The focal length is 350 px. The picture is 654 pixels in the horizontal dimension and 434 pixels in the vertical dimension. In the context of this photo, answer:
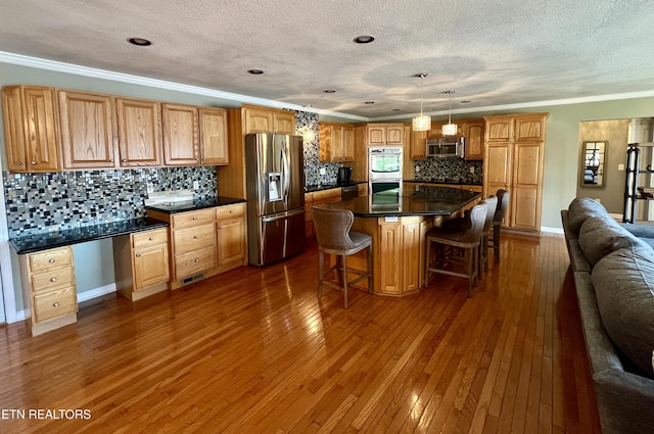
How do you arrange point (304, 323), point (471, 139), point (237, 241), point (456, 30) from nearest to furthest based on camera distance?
point (456, 30), point (304, 323), point (237, 241), point (471, 139)

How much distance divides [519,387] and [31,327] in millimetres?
3852

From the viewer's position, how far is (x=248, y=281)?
429 centimetres

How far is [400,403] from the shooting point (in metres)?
2.13

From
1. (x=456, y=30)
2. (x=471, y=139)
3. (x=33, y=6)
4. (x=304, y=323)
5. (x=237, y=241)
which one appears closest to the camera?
(x=33, y=6)

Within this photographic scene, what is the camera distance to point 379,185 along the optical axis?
7750mm

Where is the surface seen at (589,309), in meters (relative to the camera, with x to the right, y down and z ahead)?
(1.41, 0.50, 1.91)

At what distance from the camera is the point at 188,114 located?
425cm

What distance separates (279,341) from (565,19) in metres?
3.19

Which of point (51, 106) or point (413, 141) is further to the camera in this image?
point (413, 141)

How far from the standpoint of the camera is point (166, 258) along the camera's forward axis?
3.90 metres

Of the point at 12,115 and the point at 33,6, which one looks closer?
the point at 33,6

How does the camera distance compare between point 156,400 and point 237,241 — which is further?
point 237,241

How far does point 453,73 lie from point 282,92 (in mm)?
2301

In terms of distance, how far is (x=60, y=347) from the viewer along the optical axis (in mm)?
2814

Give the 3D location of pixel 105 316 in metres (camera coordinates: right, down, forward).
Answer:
(-2.10, 0.94, 3.37)

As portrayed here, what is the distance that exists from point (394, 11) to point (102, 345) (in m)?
3.31

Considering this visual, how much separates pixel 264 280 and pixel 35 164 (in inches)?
97.9

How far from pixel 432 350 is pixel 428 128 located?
2.64m

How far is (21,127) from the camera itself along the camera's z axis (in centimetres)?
302

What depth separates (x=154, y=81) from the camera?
13.5ft

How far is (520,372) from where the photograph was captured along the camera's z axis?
2416mm

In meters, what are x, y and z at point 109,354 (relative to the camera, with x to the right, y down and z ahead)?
(-1.66, 1.05, 2.70)
